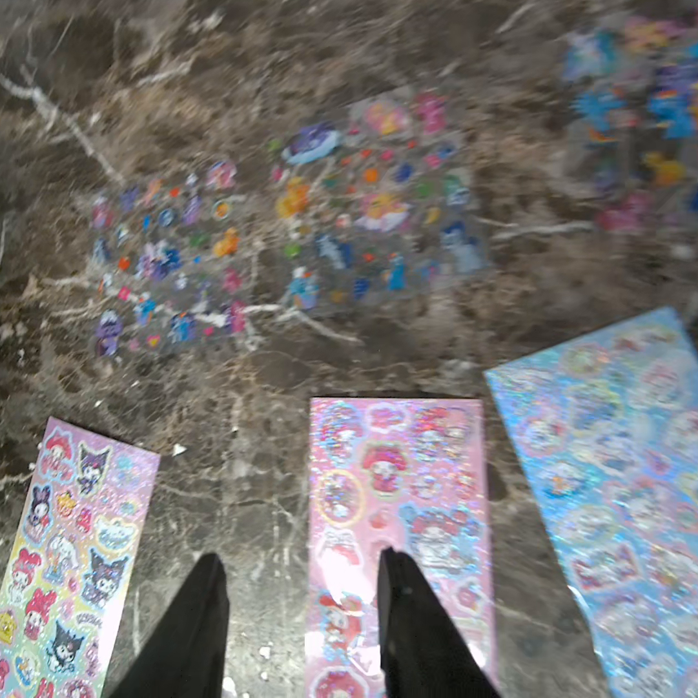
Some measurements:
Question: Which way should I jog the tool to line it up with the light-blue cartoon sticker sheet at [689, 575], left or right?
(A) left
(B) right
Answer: (B)

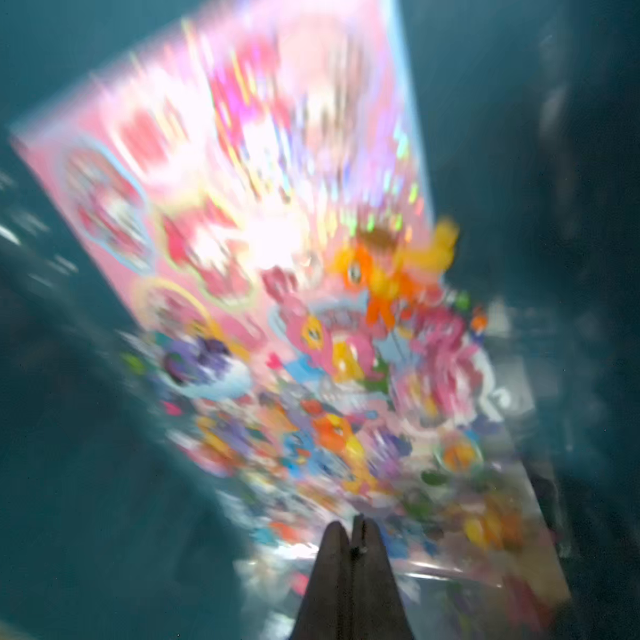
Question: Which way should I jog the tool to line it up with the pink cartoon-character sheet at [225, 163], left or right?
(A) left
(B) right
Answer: (A)

